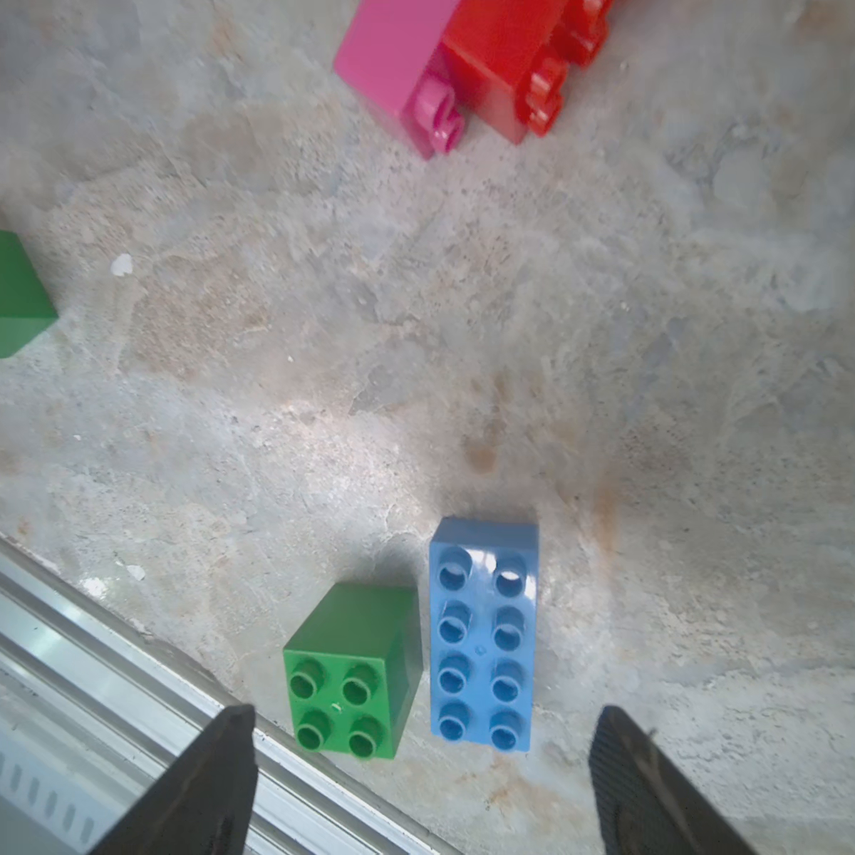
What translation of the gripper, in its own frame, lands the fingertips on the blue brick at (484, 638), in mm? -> Go 18 millimetres right, 24 millimetres down and 43 millimetres forward.
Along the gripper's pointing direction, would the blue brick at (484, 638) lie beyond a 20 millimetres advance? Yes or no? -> Yes.
